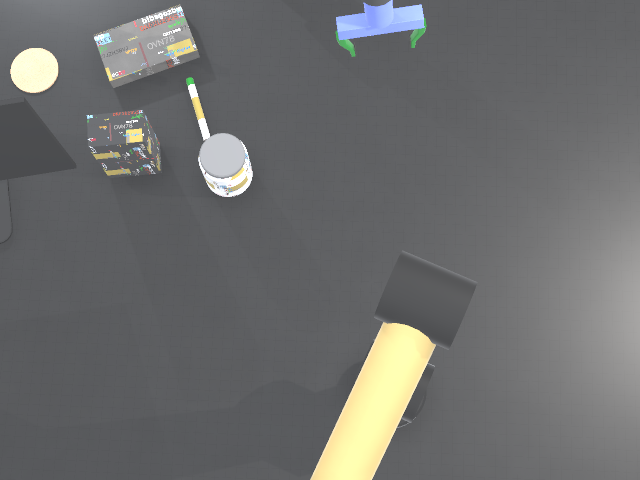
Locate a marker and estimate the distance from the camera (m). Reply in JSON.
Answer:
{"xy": [198, 108], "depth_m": 2.030}

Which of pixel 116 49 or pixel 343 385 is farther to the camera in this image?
pixel 116 49

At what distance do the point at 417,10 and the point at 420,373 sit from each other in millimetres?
570

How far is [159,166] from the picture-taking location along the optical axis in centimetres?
199.2

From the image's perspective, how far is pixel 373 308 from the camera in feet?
6.38

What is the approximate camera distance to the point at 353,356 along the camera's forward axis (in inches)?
75.84

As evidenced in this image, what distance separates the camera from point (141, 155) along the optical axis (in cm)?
190.9

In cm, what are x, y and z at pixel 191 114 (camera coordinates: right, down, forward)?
(-24.0, -23.4, 204.2)

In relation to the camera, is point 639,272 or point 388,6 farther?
point 639,272

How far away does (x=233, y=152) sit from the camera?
189.4cm

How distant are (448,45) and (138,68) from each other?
583 mm

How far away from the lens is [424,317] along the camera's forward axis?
140.3 centimetres

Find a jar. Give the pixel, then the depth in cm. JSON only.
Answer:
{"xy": [225, 165], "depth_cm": 188.9}

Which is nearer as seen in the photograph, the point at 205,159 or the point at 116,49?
the point at 205,159

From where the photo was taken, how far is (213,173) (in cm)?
188.6

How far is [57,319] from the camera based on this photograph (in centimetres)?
195.4

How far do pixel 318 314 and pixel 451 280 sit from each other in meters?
0.57

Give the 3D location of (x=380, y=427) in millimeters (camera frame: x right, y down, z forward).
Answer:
(80, 249, 1449)

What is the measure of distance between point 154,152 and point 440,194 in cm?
52.2
